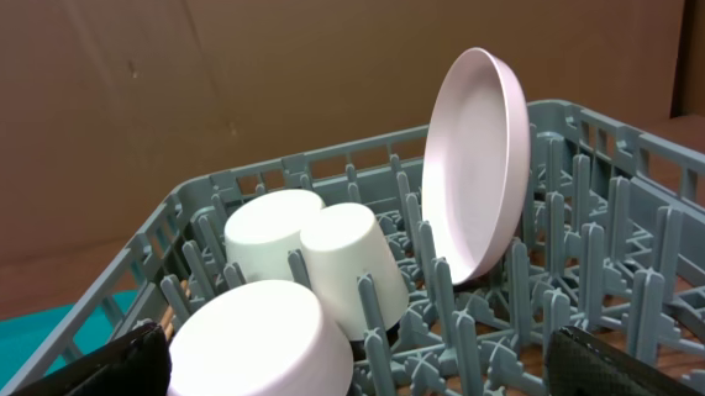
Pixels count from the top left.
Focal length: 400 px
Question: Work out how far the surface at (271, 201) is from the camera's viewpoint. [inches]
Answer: Roughly 15.9 inches

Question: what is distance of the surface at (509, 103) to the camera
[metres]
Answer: Roughly 0.240 metres

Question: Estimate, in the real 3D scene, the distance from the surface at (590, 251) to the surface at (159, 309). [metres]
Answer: Roughly 0.366 metres

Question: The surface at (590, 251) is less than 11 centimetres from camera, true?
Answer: No

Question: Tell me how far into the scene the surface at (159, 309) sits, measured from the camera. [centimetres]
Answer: Roughly 37.8 centimetres

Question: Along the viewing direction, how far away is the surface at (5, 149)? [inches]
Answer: Roughly 22.9 inches

